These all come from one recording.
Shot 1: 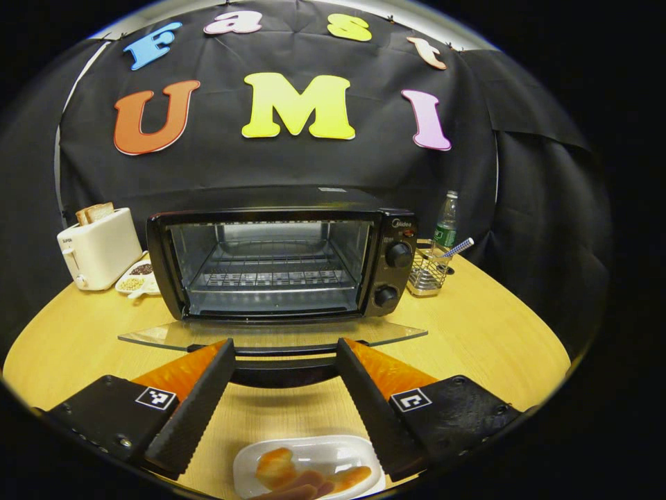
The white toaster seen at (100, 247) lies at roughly 0.250 m from the camera.
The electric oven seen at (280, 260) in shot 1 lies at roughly 0.411 m from the camera.
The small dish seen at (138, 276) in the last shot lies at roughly 0.334 m from the camera.
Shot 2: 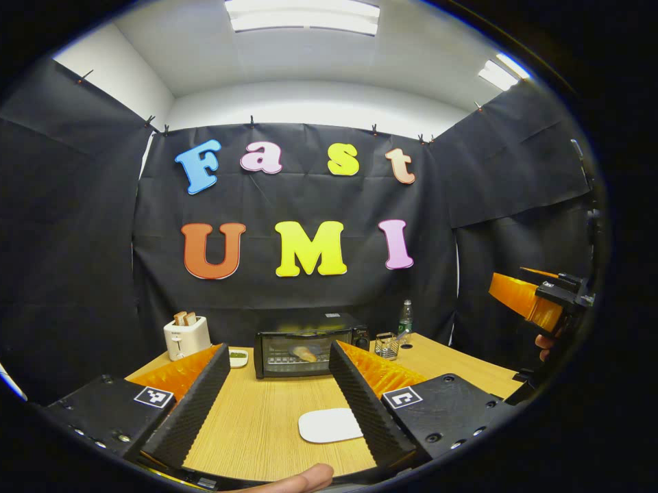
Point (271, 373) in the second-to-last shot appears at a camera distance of 0.123 m.
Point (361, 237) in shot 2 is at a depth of 1.091 m.
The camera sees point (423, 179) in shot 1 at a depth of 0.687 m.
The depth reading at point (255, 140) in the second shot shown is 1.040 m.
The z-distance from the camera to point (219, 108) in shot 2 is 1.201 m.
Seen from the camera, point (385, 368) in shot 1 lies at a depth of 0.107 m.
